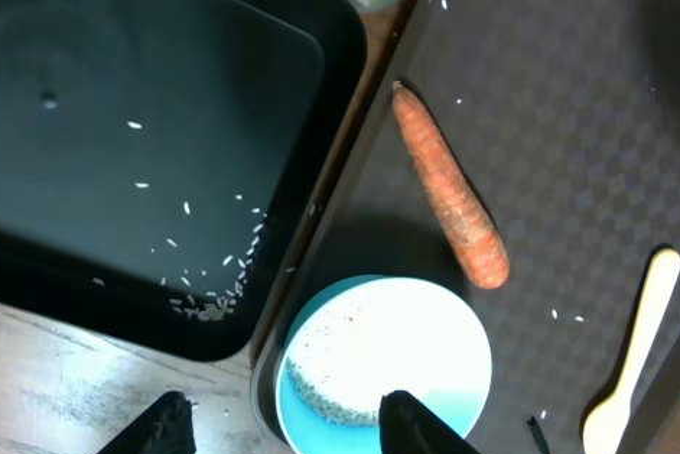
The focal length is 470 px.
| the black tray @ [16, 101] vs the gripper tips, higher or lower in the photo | higher |
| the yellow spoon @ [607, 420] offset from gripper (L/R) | right 23.1 cm |
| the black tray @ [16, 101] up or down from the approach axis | up |
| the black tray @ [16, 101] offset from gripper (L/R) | left 13.1 cm |
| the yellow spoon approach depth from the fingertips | 17.2 cm |
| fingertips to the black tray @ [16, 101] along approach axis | 16.8 cm |
